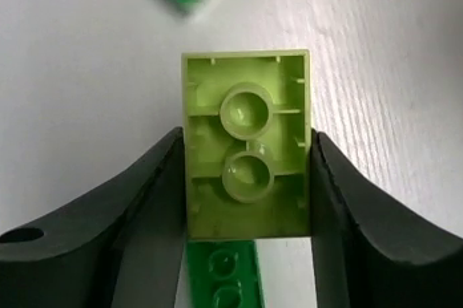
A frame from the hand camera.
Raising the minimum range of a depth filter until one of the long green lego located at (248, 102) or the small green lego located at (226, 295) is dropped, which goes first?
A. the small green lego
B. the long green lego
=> B. the long green lego
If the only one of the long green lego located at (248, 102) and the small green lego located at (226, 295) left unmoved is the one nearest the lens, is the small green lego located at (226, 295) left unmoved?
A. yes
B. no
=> B. no
